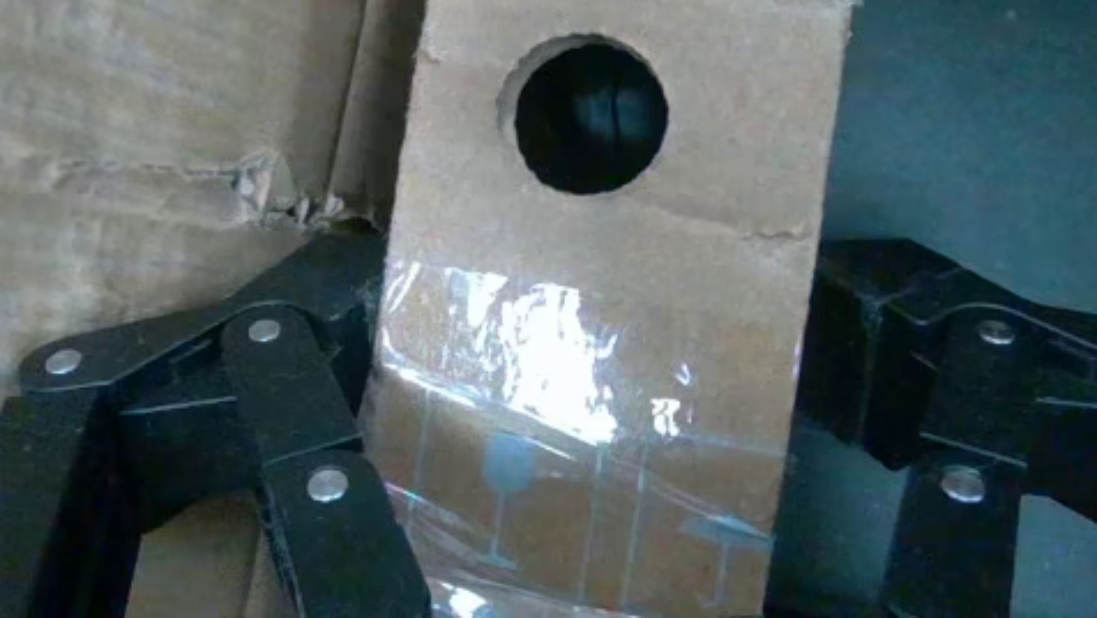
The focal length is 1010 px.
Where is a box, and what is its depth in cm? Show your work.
Location: (637, 19)
Edges: (415, 76), (828, 139)
Size in pixels = √((828 − 415)² + (139 − 76)²) = 418 px
Physical size ≈ 5.2 cm
Distance = focal length × physical size / size in pixels = 1010 × 5.2 / 418 = 12.6 cm
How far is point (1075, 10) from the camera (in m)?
0.221
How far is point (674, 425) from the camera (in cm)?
12.0
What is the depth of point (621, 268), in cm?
12.3
